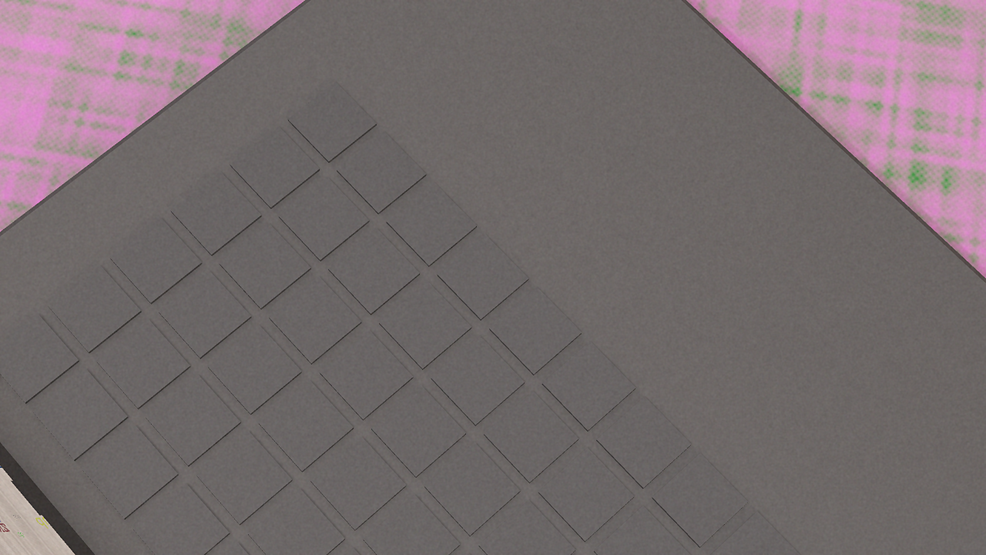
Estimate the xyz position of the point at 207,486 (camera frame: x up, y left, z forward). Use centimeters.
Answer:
(-4.9, 6.7, 41.9)

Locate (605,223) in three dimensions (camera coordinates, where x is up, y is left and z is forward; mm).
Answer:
(14, -28, 448)

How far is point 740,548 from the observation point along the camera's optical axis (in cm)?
41.7

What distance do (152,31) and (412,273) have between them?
0.103 metres

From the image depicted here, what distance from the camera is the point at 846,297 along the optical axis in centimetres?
44.2

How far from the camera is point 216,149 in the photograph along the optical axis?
453 mm

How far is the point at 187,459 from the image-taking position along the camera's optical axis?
42.2 cm

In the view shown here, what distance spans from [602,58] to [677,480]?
0.114 metres

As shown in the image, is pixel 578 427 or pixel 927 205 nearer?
pixel 578 427

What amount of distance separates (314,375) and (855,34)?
175 millimetres

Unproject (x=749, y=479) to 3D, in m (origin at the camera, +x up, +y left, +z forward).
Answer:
(-0.048, -0.061, 0.424)

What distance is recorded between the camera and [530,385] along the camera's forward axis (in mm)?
431

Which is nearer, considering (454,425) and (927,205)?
(454,425)

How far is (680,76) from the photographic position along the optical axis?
1.520ft

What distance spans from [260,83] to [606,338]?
11.1cm

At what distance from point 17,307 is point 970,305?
0.768 ft

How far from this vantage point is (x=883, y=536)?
0.420m

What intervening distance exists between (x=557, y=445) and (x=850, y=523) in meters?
0.071

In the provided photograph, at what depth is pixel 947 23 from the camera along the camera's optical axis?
48.5cm

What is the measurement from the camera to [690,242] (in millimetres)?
446
